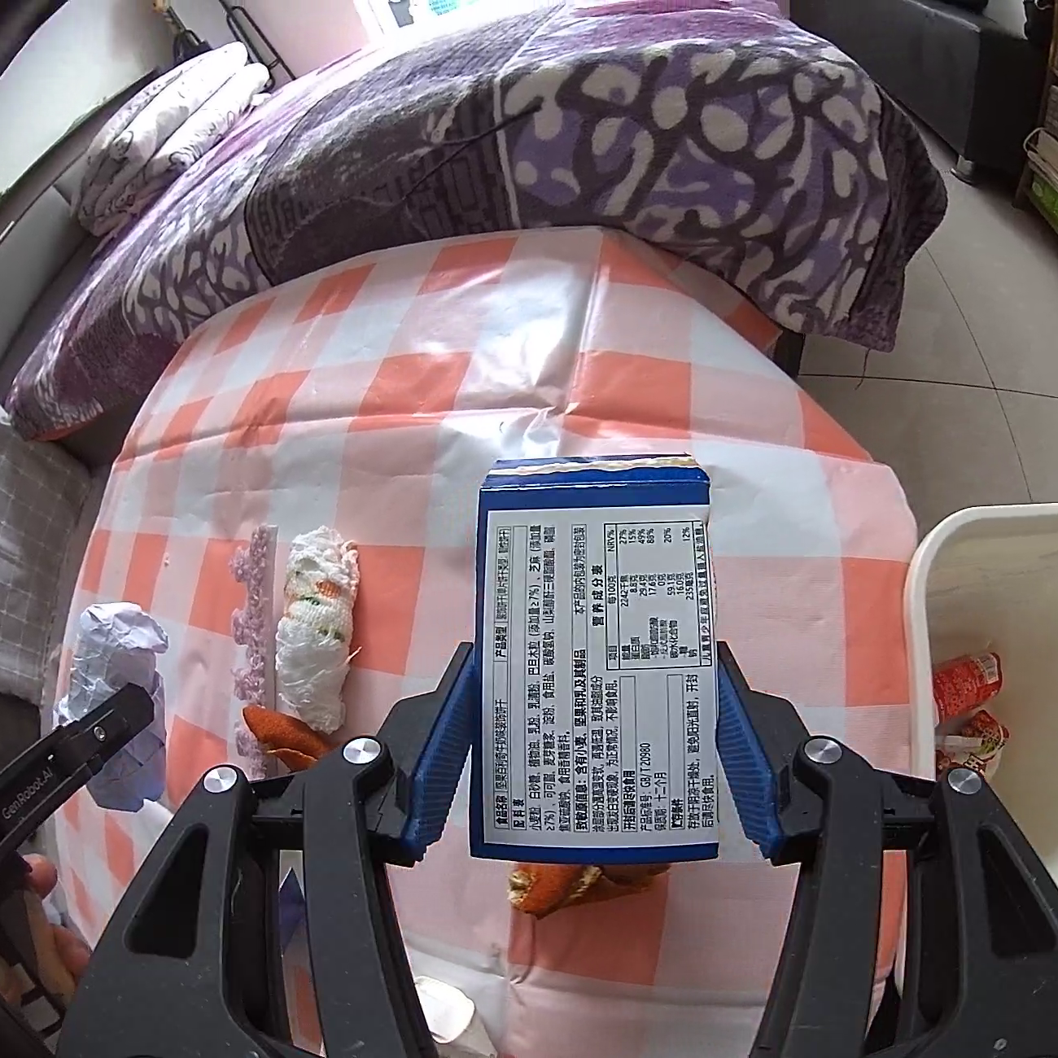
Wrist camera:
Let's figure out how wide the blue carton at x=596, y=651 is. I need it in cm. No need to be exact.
The estimated width of the blue carton at x=596, y=651 is 5 cm.
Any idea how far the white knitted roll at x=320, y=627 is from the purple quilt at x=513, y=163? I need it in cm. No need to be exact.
Going straight from the white knitted roll at x=320, y=627 to the purple quilt at x=513, y=163 covers 32 cm.
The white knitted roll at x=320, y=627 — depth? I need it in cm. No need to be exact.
Looking through the camera, the white knitted roll at x=320, y=627 is about 18 cm away.
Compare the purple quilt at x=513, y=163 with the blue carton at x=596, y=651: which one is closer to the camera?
The nearer to the camera, of the purple quilt at x=513, y=163 and the blue carton at x=596, y=651, is the blue carton.
